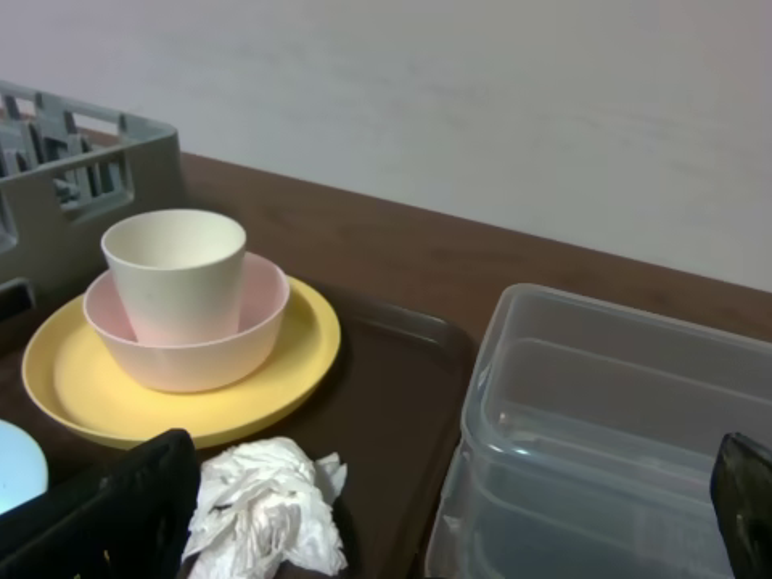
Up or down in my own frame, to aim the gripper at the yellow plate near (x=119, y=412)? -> down
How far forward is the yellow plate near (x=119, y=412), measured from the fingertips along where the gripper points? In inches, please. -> 6.5 inches
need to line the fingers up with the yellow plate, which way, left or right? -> left
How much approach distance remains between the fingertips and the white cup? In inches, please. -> 9.0 inches
